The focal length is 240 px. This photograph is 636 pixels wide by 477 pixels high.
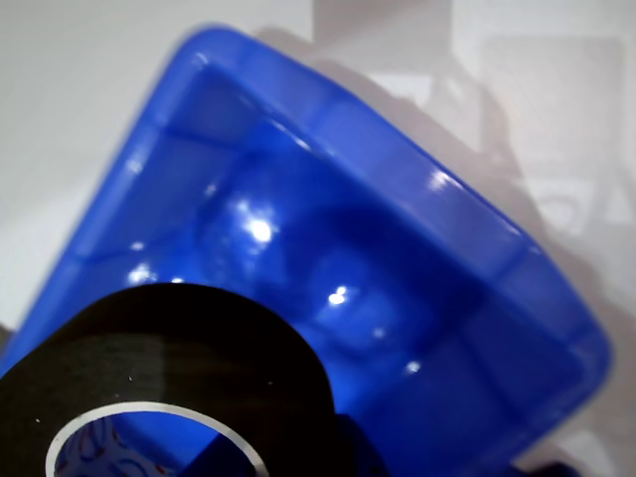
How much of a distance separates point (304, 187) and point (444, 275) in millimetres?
98

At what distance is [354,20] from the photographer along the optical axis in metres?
0.121

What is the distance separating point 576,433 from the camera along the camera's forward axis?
162 millimetres

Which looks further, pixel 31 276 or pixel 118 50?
pixel 31 276

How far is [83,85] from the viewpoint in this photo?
0.146 meters

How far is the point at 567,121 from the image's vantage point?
4.78 inches

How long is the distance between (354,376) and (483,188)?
14.6cm

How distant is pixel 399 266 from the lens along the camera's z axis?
0.148m

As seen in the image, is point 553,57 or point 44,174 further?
point 44,174

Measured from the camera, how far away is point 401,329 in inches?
6.25

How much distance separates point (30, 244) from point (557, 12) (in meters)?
0.358

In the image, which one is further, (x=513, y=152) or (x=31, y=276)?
(x=31, y=276)

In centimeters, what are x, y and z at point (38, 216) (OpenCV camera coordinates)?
(-20.0, -1.6, 17.6)

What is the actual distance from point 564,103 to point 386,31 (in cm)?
9.7

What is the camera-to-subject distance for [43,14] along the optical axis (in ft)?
0.450

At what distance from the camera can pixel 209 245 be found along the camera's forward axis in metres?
0.161

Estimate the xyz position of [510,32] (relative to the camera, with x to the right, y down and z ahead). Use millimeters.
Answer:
(96, -99, 115)
